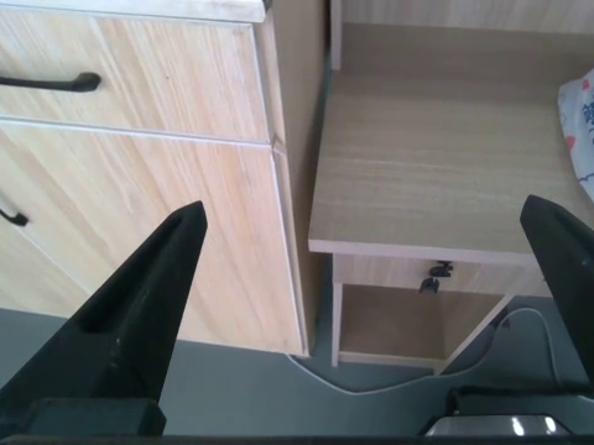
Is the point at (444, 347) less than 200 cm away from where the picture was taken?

Yes.

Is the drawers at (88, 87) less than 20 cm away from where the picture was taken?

No.

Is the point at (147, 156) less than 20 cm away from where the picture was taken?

No.

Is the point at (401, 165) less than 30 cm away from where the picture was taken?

No.

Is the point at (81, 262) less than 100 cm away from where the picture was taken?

Yes.

